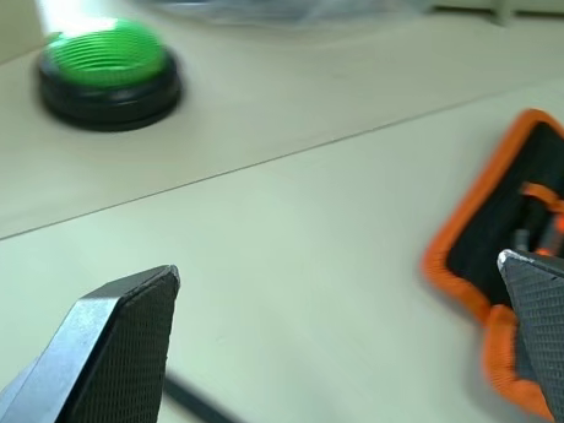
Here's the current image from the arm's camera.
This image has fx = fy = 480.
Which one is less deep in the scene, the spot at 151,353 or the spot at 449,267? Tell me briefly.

The spot at 151,353 is closest.

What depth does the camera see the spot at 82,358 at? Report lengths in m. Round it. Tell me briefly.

Depth: 0.06m.

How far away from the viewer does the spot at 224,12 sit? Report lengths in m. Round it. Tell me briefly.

I'd estimate 0.40m.

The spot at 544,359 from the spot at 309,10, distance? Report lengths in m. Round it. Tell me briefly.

It's about 0.38m.

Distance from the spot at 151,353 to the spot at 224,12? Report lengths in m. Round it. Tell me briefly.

I'd say 0.36m.

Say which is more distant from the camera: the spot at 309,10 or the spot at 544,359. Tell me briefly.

The spot at 309,10 is deeper.

